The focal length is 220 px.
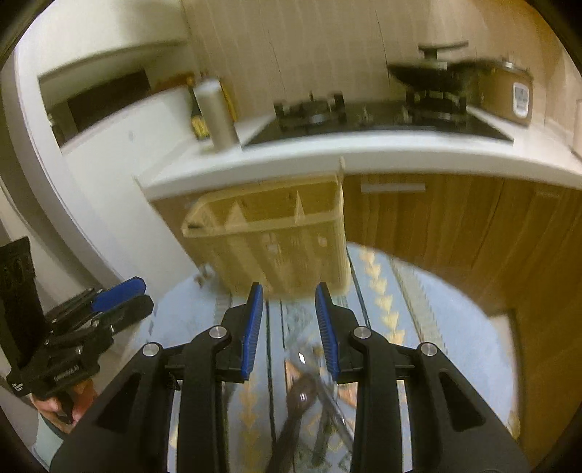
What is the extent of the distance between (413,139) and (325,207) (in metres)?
0.282

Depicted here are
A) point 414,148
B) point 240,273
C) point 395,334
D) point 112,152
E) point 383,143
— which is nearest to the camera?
point 395,334

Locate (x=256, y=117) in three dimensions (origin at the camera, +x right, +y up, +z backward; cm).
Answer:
(-13.8, 50.7, -85.0)

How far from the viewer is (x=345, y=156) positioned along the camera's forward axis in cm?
39.8

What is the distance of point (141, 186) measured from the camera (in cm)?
57.6

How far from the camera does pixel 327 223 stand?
207mm

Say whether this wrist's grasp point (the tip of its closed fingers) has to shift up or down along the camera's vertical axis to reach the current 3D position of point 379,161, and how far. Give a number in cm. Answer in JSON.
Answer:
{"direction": "up", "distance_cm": 18.1}

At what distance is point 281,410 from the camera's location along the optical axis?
0.203 metres

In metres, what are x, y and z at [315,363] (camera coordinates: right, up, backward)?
(0.031, -0.153, -0.239)

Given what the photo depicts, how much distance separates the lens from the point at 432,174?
0.378 meters

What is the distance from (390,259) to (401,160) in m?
0.199

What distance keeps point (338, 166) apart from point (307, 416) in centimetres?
41.4

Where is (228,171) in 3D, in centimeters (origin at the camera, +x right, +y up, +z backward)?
(-13.8, 14.9, -47.9)

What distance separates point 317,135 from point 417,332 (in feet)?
1.449

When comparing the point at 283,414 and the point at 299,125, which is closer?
the point at 283,414

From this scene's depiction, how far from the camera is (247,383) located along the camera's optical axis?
0.237 metres

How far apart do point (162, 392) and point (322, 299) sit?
82 millimetres

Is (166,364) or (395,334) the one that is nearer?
(166,364)

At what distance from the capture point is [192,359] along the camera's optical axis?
6.3cm

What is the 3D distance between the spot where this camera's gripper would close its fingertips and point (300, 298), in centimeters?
18.9

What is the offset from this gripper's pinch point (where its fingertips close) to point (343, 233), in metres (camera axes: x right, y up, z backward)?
(0.054, 0.040, -0.099)

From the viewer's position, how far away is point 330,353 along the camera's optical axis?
7.5 centimetres

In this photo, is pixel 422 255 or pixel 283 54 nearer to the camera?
pixel 422 255

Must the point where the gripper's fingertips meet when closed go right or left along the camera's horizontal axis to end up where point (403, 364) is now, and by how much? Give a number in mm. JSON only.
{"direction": "right", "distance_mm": 40}

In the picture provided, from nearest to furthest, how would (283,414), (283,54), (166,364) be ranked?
(166,364)
(283,414)
(283,54)

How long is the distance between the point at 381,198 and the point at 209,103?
18.46 inches

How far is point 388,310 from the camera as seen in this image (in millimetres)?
261
